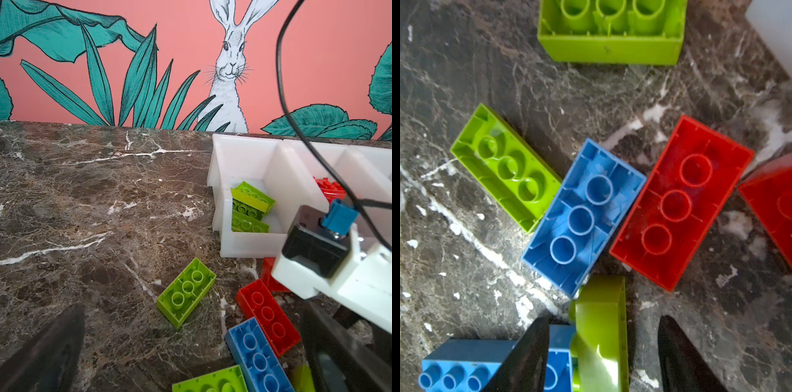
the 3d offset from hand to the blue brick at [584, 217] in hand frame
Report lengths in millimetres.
7 mm to the left, 31 mm up, 34 mm forward
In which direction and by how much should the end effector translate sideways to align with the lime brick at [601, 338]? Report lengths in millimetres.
1 mm to the right
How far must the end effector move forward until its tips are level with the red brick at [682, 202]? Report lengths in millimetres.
26 mm
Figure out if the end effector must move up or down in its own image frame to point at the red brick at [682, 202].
up
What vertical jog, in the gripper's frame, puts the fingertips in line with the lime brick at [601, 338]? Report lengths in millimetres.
5 mm down
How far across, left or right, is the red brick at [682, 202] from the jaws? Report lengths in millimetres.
37 mm to the right
